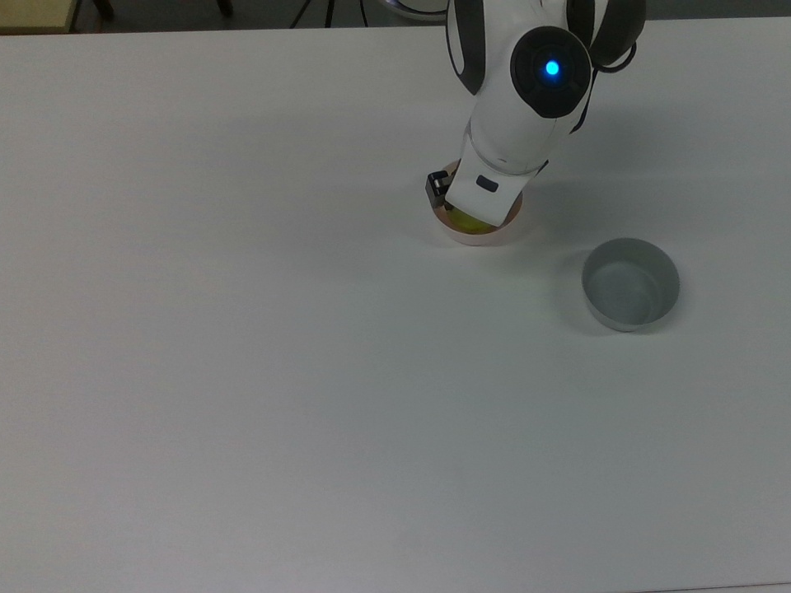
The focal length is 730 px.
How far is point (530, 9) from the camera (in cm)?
60.9
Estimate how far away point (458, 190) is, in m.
0.715
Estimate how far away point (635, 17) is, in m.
0.659
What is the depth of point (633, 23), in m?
0.659
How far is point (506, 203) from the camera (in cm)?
72.0
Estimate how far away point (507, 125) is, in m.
0.617
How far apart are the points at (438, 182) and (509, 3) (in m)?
0.246
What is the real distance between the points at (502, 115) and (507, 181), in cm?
11.0
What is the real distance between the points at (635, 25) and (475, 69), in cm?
15.4
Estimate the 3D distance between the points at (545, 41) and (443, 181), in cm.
26.2
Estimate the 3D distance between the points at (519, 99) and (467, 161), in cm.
13.5
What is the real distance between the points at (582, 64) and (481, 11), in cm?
10.1
